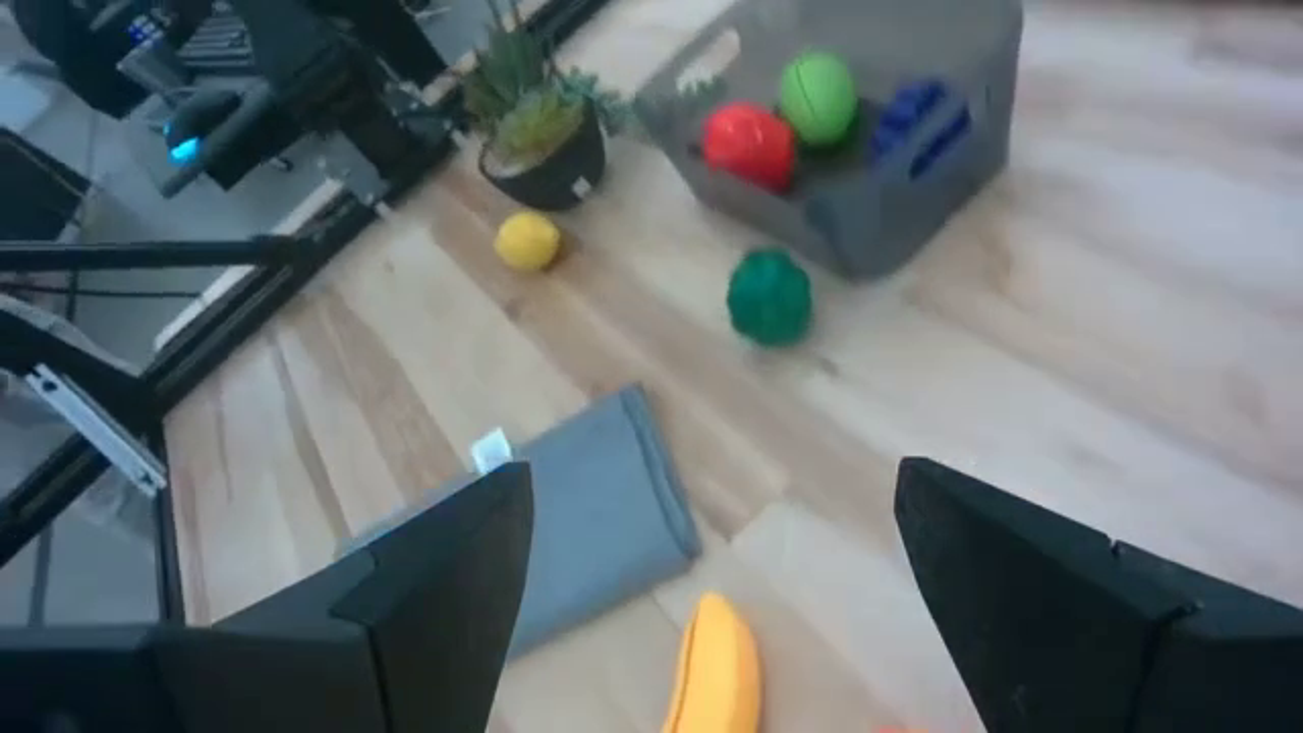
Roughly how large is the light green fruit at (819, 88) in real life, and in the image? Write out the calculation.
True size: about 5.7 cm
Edges: (819, 53), (819, 145)
Apparent size = 145 - 53 = 92 px
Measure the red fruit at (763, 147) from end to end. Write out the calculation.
True size: about 5.9 cm
Edges: (706, 126), (795, 160)
Apparent size = sqrt((795 - 706)^2 + (160 - 126)^2) = 95 px
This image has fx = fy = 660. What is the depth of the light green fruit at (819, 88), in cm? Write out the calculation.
Distance from the camera = focal length * true size / apparent size = 660 * 5.7 / 92 = 40.9 cm
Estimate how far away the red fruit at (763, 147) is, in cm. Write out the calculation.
Distance from the camera = focal length * true size / apparent size = 660 * 5.9 / 95 = 41.0 cm
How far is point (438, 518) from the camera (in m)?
0.083
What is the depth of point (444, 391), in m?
0.480
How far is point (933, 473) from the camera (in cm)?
9.7
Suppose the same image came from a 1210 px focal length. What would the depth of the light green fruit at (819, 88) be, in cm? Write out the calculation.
Distance from the camera = focal length * true size / apparent size = 1210 * 5.7 / 92 = 75.0 cm
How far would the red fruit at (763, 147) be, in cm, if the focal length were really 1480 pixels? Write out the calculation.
Distance from the camera = focal length * true size / apparent size = 1480 * 5.9 / 95 = 91.9 cm
